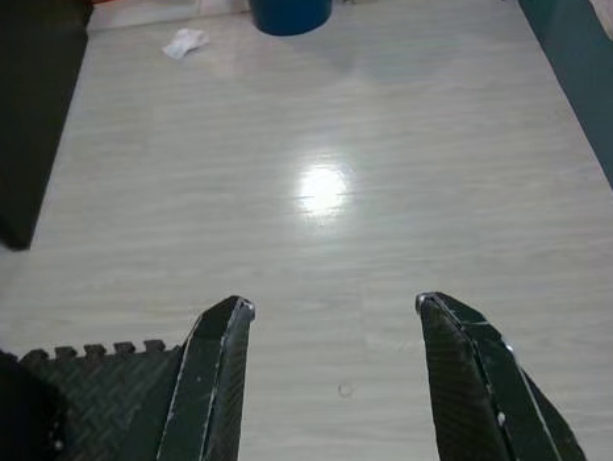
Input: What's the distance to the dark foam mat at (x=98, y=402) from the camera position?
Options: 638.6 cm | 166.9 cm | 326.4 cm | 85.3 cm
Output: 85.3 cm
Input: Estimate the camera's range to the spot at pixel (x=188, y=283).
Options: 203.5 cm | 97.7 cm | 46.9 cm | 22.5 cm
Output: 97.7 cm
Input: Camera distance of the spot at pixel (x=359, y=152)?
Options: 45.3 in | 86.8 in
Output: 45.3 in
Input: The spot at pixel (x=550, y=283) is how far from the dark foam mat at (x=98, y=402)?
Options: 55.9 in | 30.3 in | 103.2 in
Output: 30.3 in
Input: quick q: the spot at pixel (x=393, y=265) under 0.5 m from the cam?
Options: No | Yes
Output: No
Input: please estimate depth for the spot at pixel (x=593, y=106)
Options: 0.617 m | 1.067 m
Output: 1.067 m
